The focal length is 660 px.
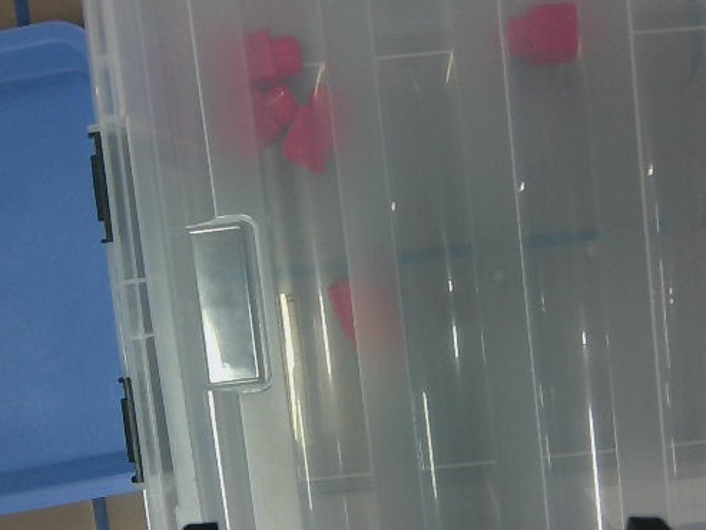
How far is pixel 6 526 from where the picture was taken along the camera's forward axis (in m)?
0.500

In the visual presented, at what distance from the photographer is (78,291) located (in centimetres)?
49.3

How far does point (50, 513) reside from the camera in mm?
498

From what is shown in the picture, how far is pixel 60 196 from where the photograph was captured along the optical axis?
1.613ft

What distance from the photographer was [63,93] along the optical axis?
0.489m

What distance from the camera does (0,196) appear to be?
49.3cm

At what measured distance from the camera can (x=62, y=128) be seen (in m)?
0.490

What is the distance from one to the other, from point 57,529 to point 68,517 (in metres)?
0.012

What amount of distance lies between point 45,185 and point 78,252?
0.177 feet

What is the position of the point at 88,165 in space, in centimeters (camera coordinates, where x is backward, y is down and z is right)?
(-49.1, -7.2, -19.2)

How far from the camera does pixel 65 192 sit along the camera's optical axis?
492 millimetres

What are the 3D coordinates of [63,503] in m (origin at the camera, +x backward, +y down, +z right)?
(-0.471, 0.171, -0.207)

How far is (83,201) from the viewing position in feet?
1.612

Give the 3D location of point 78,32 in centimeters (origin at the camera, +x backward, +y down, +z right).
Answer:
(-46.2, -15.8, -18.6)
